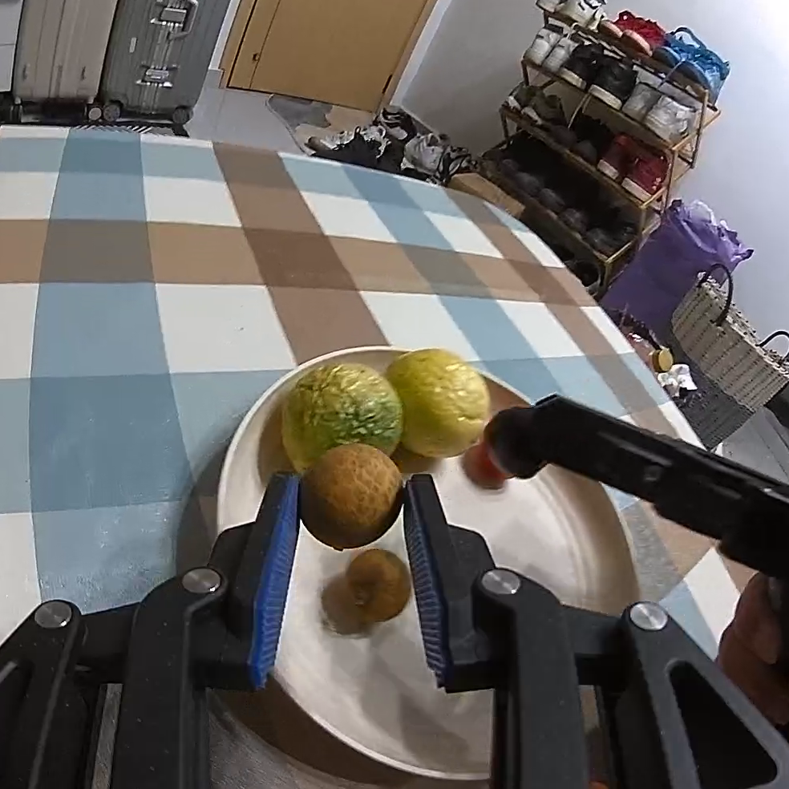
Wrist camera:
width check, the brown fruit located at (348, 507) vs 0.01 m: is it wider
(Y/N)
Answer: Y.
Compare the brown fruit located at (348, 507) with the cream plate: which one is closer to the camera?
Answer: The brown fruit.
